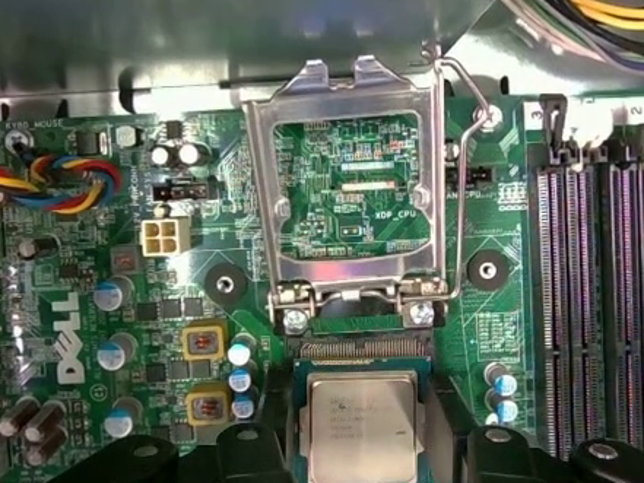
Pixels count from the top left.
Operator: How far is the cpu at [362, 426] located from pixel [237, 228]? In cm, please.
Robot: A string stretched from the cpu at [362, 426] to pixel [237, 228] would measure 6.5 cm.
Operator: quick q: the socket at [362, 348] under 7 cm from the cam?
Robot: no
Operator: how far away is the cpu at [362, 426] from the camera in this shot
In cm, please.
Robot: In this image, the depth of the cpu at [362, 426] is roughly 16.0 cm.
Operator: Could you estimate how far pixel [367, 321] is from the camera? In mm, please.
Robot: Pixel [367, 321] has a depth from the camera of 168 mm.
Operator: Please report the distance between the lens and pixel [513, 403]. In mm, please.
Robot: The range from the camera to pixel [513, 403] is 165 mm.
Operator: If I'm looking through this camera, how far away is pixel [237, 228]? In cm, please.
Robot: Measured from the camera, pixel [237, 228] is 16.7 cm away.
